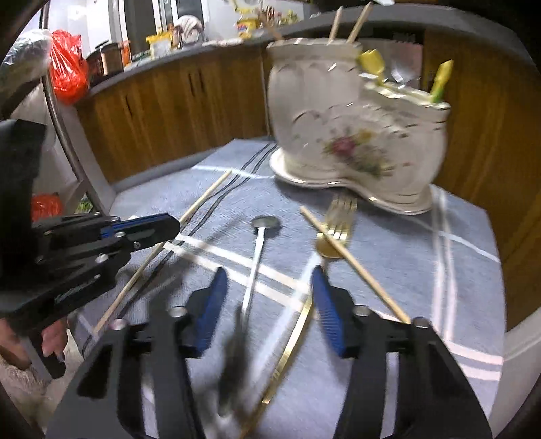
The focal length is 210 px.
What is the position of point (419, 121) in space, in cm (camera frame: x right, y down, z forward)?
(10.9, -7.3, 10.8)

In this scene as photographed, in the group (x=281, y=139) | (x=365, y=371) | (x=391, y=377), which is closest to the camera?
(x=365, y=371)

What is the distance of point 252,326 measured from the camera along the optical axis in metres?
0.126

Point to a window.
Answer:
[142,20]

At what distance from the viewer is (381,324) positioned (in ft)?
0.215

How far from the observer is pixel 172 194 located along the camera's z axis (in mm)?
239

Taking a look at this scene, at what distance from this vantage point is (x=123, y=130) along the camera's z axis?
0.965 metres

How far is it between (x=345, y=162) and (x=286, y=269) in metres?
0.107

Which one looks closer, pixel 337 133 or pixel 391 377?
pixel 391 377

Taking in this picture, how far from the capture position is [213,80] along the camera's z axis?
98.0cm

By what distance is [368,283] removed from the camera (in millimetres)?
139

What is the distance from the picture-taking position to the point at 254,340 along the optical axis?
11.9 centimetres

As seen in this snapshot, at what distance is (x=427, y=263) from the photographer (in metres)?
0.140

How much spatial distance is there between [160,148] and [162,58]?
1.935ft

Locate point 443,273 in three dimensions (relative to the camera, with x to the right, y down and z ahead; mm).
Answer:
(153, 45, 129)

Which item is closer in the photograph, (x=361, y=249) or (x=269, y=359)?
(x=269, y=359)

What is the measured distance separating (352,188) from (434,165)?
84 millimetres

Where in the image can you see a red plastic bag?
(68, 68)

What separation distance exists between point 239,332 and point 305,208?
122 millimetres

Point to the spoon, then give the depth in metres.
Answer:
(256, 250), 0.171 metres
